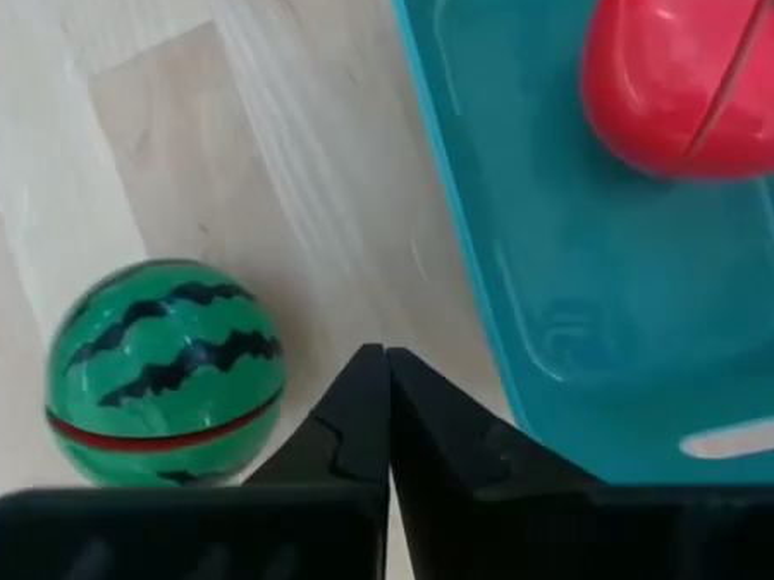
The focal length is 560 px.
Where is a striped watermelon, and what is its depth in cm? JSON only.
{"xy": [165, 393], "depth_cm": 12.2}
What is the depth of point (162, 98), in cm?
18.3
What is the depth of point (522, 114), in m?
0.164
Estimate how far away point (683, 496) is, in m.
0.035
